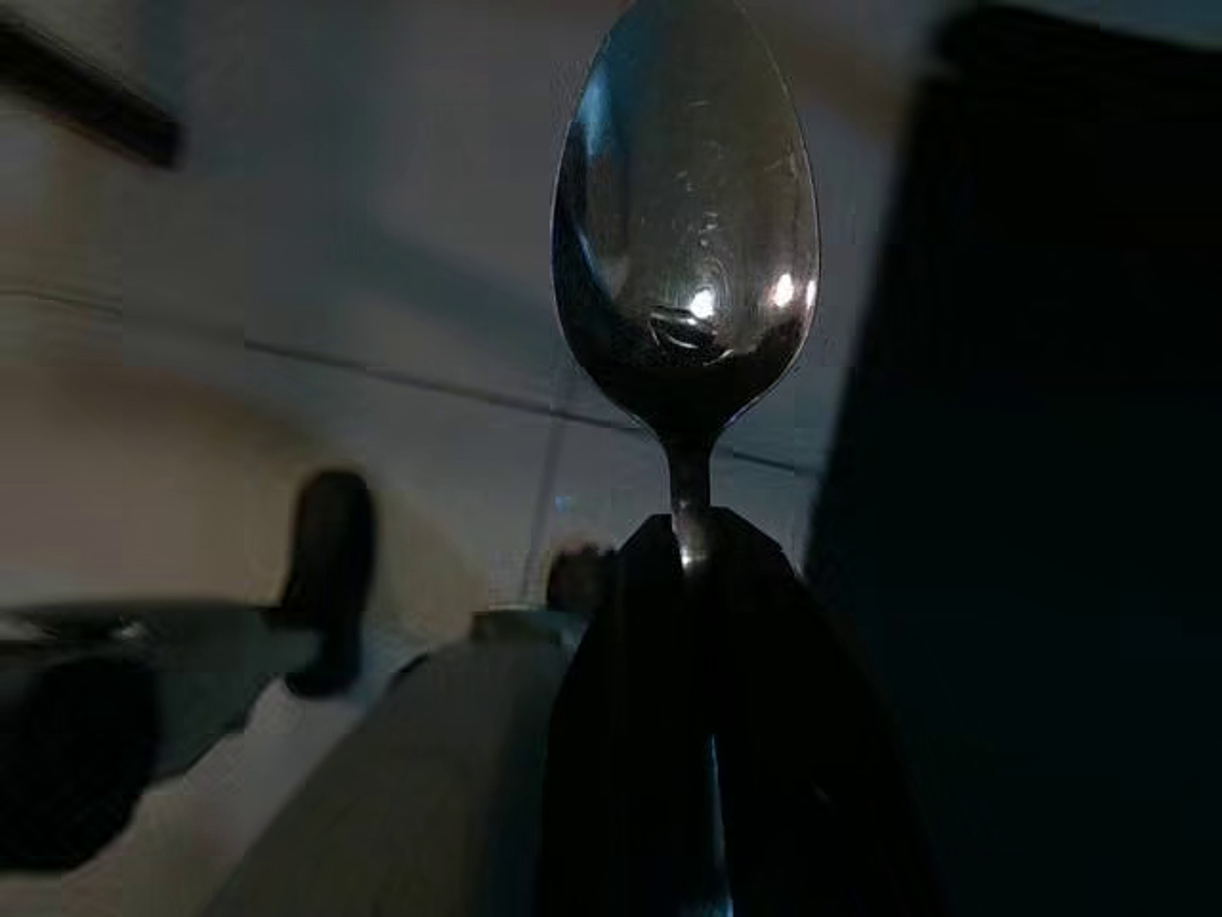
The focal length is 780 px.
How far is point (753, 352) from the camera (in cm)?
11.0
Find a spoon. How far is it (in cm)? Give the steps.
Position in the image: (688, 230)
Endpoints: (552, 280), (818, 280)
Apparent size = 818 - 552 = 266 px
Real size ~ 3.9 cm
Depth = focal length * real size / apparent size = 780 * 3.9 / 266 = 11.4 cm
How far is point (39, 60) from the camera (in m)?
0.521
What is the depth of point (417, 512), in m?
0.643
